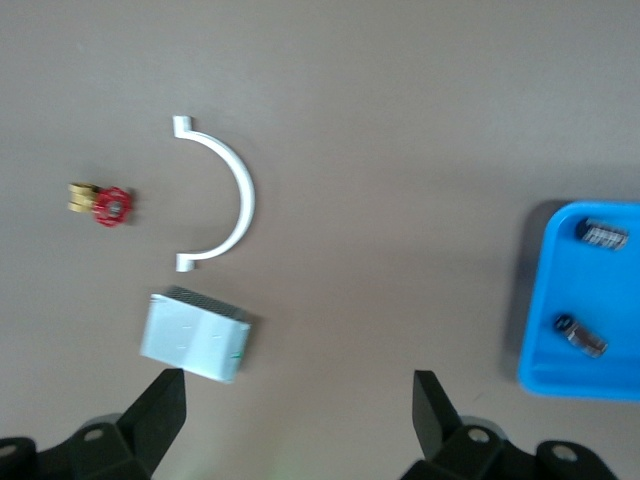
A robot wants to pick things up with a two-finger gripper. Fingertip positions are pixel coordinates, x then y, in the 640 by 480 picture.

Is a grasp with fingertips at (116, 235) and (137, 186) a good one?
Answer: No

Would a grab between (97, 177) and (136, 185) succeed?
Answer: No

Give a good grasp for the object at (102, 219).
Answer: [[114, 174], [116, 235]]

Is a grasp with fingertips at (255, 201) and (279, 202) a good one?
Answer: No

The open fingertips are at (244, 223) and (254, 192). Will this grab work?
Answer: No

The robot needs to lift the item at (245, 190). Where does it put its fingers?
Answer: [[237, 199], [261, 201]]

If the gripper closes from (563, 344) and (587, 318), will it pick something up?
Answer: Yes

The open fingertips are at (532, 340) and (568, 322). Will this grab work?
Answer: No

